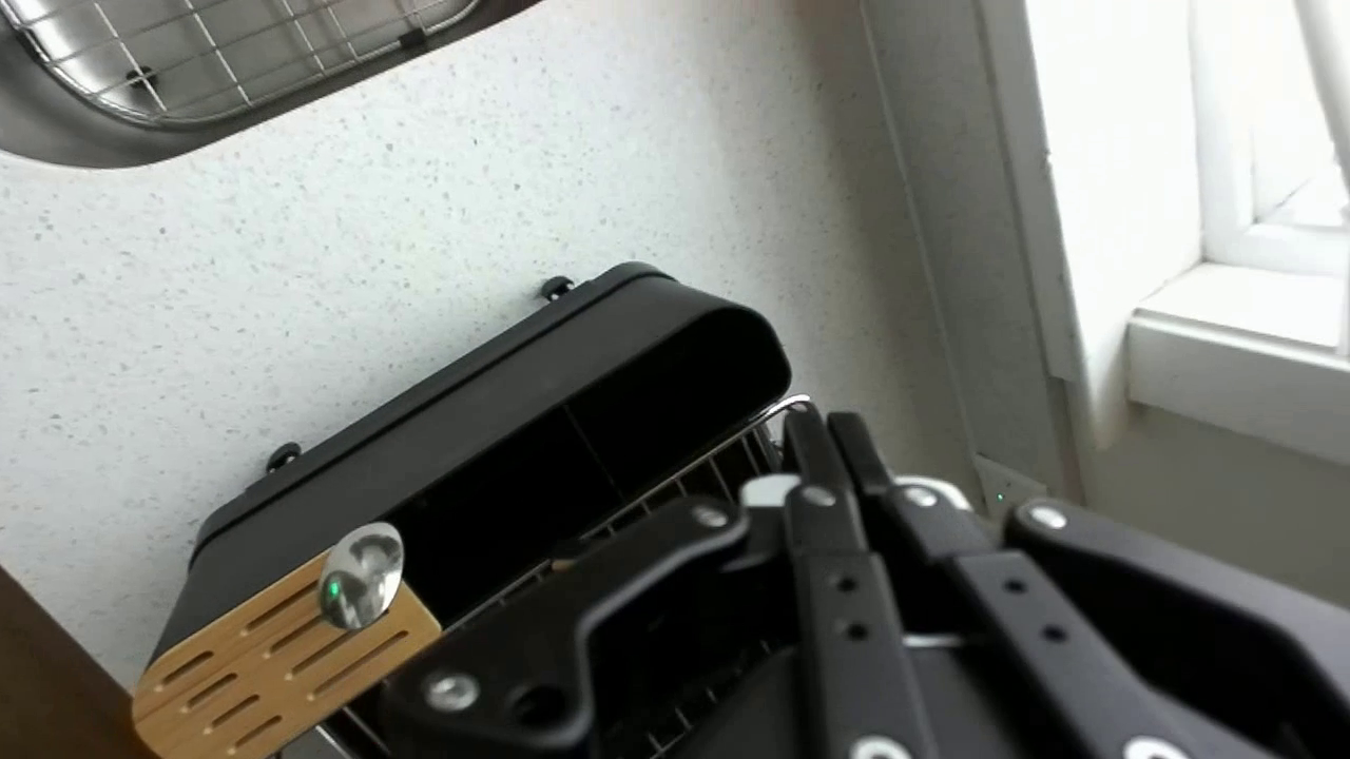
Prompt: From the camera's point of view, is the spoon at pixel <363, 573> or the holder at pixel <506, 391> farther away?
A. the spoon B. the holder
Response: B. the holder

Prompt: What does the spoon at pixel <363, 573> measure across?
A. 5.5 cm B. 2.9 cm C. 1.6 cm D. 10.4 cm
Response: B. 2.9 cm

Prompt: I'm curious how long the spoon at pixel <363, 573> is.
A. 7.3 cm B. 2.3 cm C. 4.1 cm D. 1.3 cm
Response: C. 4.1 cm

